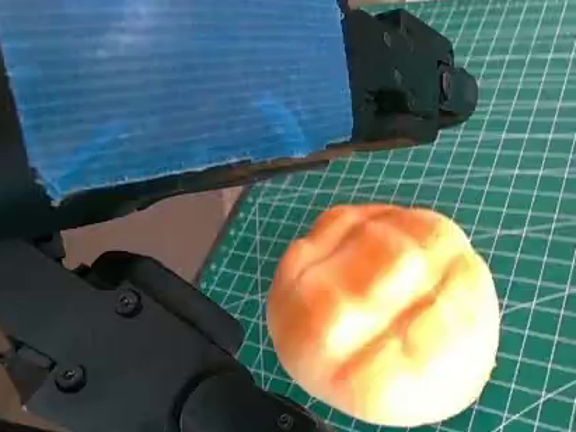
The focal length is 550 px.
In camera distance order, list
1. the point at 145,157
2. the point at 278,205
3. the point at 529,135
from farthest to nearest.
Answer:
1. the point at 278,205
2. the point at 529,135
3. the point at 145,157

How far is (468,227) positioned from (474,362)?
0.225 feet

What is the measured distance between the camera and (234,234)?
0.26 metres

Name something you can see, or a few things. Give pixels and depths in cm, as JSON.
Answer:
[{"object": "bun", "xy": [387, 316], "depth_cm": 15.5}]

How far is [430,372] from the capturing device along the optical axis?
0.489ft

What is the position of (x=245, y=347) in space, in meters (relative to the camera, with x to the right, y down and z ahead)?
(-0.017, 0.053, 0.222)

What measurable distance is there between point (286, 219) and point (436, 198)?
7.0 cm

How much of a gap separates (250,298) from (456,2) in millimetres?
196

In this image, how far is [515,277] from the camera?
0.19m

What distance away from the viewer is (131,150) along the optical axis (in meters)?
0.07

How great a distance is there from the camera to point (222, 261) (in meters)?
0.26

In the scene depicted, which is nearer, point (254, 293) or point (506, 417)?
point (506, 417)

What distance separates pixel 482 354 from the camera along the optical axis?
0.512 ft

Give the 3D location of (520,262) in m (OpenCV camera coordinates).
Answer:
(0.084, 0.017, 0.191)

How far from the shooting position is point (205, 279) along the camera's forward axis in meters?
0.25

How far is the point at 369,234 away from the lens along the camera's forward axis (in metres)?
0.17

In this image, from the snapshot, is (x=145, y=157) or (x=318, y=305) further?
(x=318, y=305)

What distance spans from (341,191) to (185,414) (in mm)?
174
